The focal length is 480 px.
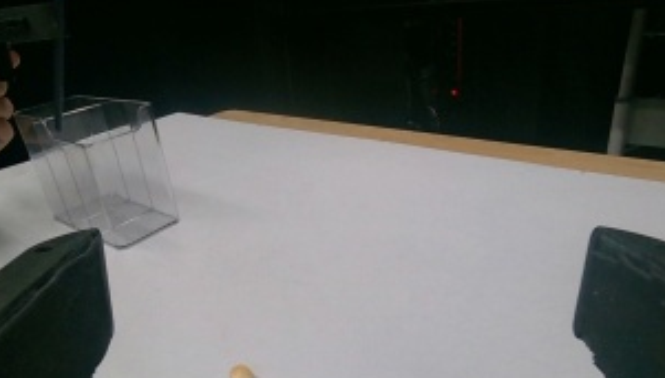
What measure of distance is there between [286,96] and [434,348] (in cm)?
162.9

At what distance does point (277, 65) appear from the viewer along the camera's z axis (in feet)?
5.67

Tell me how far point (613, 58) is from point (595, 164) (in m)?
1.51

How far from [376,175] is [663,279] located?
0.39 metres

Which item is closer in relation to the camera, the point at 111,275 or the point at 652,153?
the point at 111,275

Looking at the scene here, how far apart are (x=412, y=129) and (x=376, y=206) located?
1499mm

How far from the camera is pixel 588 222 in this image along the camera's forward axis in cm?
34.3

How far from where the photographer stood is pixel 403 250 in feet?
1.08

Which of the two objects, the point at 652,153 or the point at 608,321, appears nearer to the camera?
the point at 608,321

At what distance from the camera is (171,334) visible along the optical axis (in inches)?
10.38

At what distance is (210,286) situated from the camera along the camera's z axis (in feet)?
1.01

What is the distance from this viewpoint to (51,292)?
0.07 meters

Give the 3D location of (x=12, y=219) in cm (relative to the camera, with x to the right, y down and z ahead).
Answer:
(-30.7, 2.9, 43.6)

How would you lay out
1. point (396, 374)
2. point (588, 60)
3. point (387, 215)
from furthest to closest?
point (588, 60)
point (387, 215)
point (396, 374)

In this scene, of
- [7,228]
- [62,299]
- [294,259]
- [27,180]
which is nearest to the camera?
[62,299]

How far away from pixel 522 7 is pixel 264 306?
3.545ft

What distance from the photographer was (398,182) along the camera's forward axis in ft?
1.43

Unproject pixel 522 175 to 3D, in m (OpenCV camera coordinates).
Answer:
(0.162, -0.011, 0.426)

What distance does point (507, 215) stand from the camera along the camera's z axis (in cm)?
36.2

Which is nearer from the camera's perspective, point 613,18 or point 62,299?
point 62,299

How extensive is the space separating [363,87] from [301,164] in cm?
133.2

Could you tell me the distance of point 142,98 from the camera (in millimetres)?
1427

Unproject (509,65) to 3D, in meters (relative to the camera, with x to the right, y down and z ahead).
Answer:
(0.617, -0.434, 1.758)
